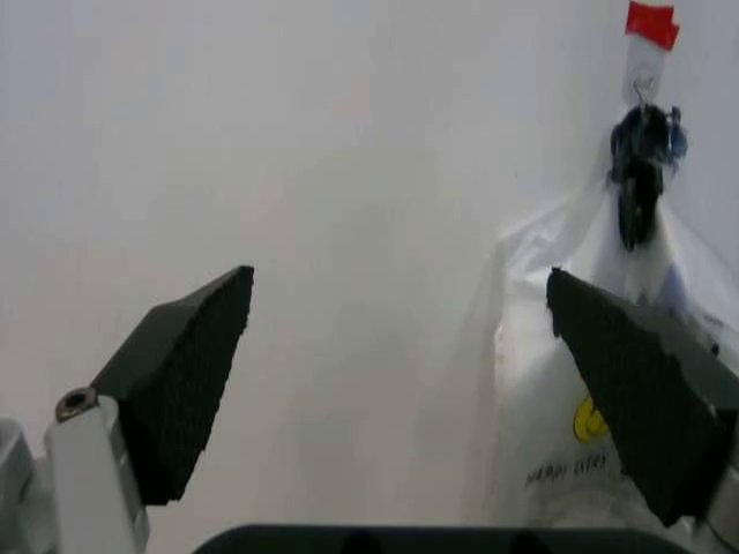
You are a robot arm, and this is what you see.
<question>In this picture, how far from the camera is pixel (278, 103)? Roughly is fine.</question>
<answer>0.41 meters.</answer>
<question>Pixel (169, 104) — depth? Roughly is fine.</question>
<answer>0.41 meters.</answer>
<question>the depth at pixel (209, 140)? Roughly is fine.</question>
<answer>0.41 meters.</answer>
<question>0.2 meters — is pixel (222, 245) closer than that to the camera? Return a boolean.</question>
<answer>False</answer>
